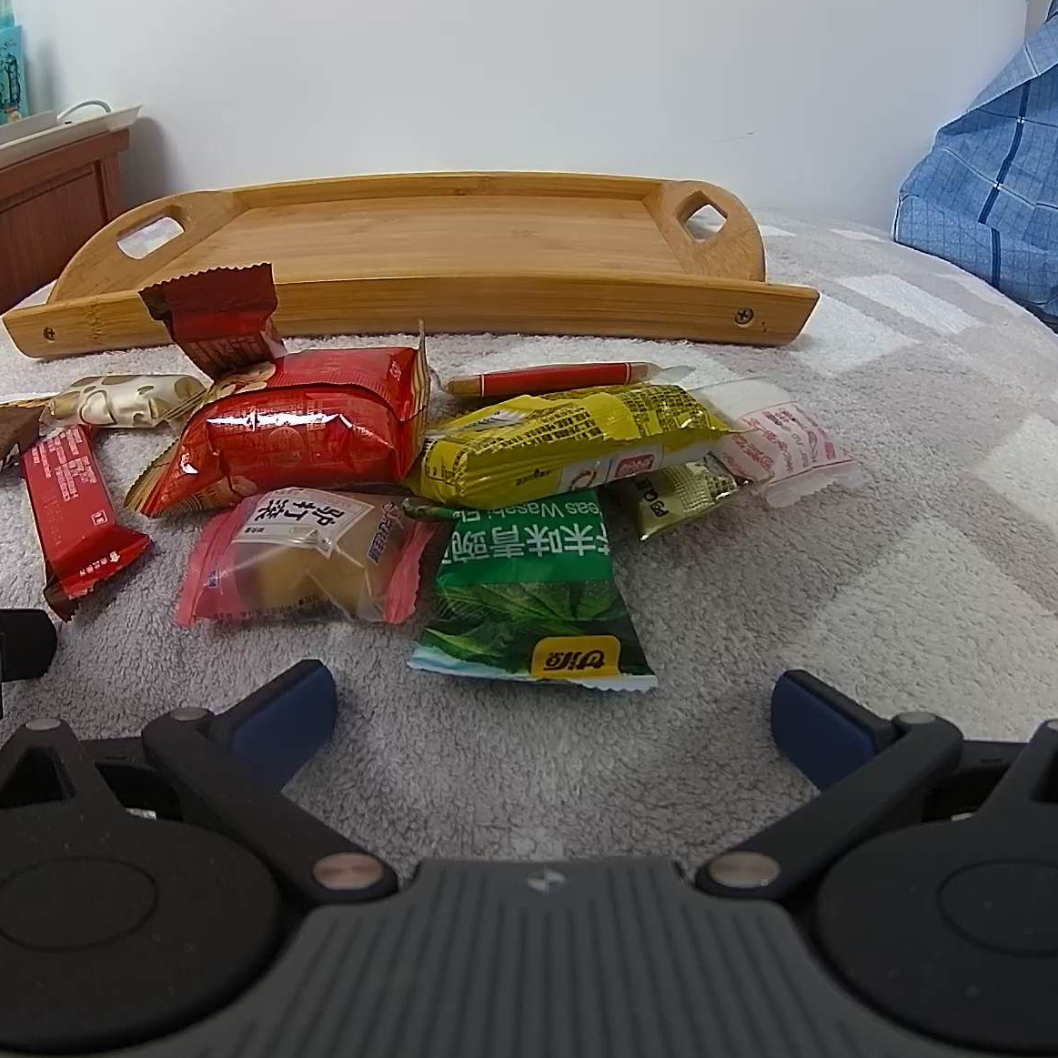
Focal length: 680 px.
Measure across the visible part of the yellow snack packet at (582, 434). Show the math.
Physical span ≈ 7.5 cm
Edges: (412, 474), (705, 406)
Span in the image = √((705 − 412)² + (474 − 406)²) = 301 px
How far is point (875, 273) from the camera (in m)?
0.408
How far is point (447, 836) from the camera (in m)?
0.124
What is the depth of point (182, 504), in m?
0.172
